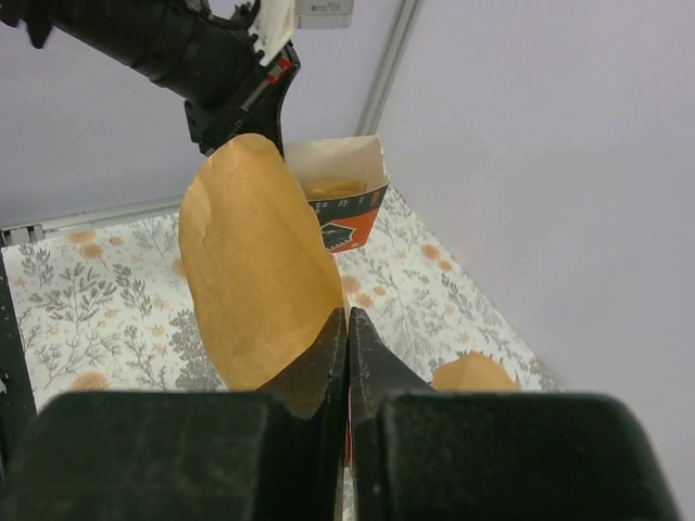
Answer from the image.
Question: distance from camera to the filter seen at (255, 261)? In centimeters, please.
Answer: About 14.3 cm from the camera.

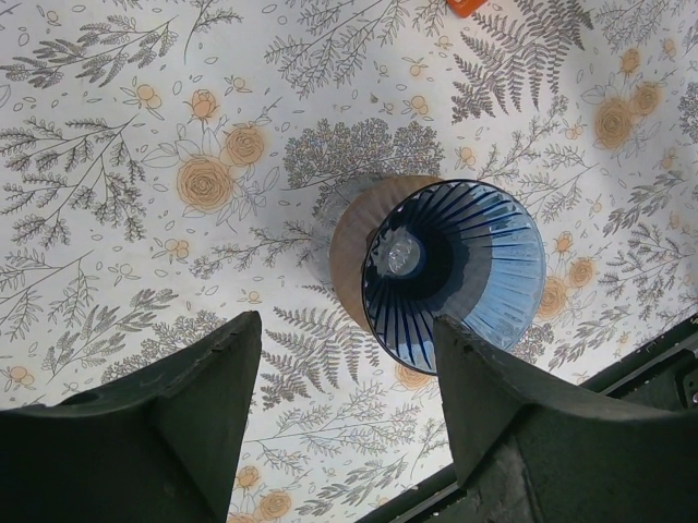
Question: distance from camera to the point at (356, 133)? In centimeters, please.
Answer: About 33.3 cm from the camera.

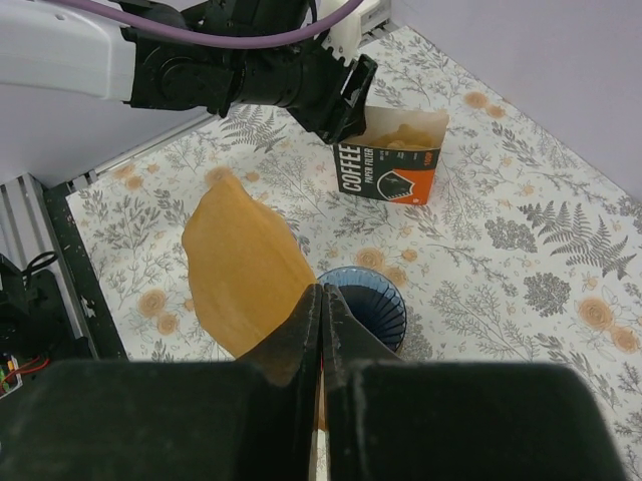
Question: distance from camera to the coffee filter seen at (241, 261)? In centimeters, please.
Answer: About 16.5 cm from the camera.

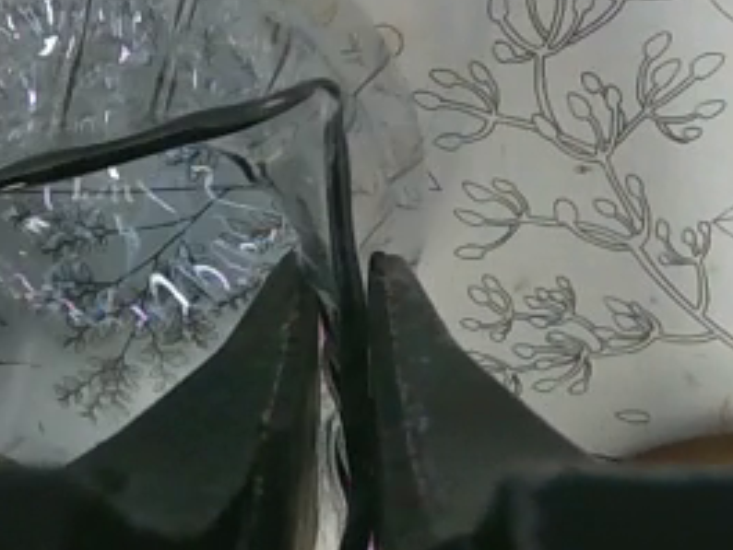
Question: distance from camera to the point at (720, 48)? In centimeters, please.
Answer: About 19.0 cm from the camera.

